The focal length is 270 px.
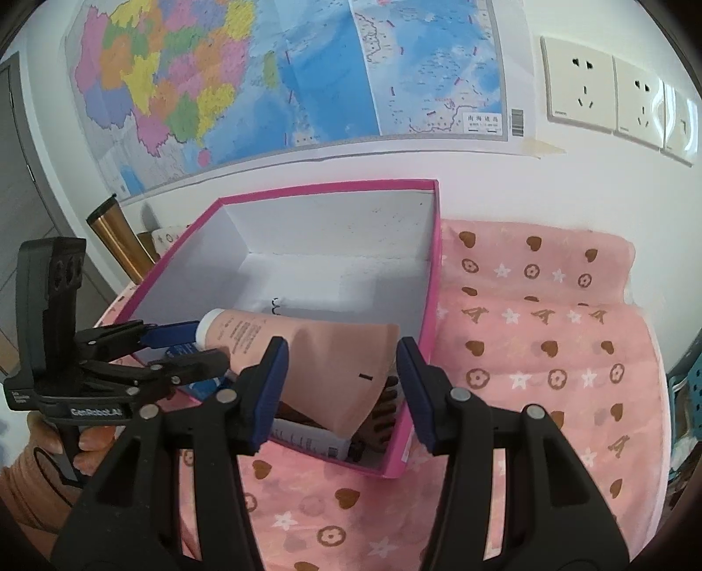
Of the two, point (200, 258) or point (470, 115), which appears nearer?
point (470, 115)

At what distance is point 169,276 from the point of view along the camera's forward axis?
28.1 centimetres

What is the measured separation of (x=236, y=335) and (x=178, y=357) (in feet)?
0.143

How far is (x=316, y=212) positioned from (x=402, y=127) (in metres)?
0.138

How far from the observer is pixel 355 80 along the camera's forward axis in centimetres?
21.7

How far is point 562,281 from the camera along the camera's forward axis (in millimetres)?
239

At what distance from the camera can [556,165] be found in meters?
0.191

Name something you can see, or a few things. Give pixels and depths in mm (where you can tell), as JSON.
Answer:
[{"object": "pink patterned cloth", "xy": [527, 360], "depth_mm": 193}, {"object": "gold tumbler", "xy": [116, 237], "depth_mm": 404}, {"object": "box", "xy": [421, 308]}, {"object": "map", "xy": [263, 75], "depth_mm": 237}, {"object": "white tube", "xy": [307, 439]}]

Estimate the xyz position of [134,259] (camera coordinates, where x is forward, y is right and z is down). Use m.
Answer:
(0.451, -0.437, -0.036)

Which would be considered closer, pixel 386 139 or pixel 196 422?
pixel 196 422

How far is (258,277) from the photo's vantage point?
0.367m

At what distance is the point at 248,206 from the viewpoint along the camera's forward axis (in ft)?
1.106

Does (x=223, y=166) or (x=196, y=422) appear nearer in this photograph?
(x=196, y=422)

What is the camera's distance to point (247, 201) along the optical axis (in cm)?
33.1

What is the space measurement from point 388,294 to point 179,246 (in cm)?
25.9

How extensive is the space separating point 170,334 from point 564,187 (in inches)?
16.00

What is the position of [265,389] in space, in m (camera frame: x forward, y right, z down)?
(0.079, -0.024, 0.036)

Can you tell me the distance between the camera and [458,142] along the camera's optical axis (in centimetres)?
22.8
